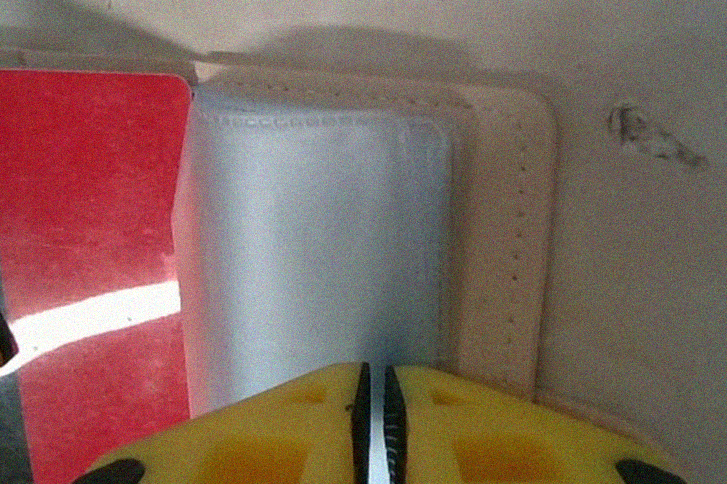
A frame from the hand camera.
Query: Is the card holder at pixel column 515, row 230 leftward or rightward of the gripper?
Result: right
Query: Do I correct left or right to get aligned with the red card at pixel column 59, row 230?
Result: left
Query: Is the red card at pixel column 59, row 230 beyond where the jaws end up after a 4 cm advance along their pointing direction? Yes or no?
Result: no
